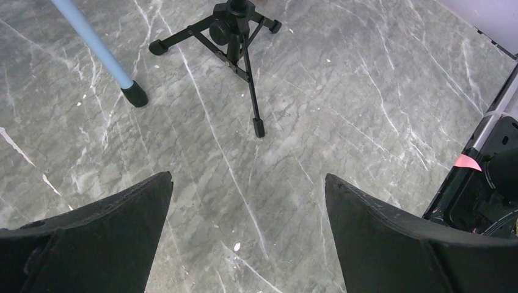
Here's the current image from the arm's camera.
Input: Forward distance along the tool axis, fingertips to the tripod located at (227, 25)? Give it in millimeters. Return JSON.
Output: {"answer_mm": 161}
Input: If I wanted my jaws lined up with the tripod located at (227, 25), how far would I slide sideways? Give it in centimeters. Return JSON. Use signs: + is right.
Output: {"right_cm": -2.4}
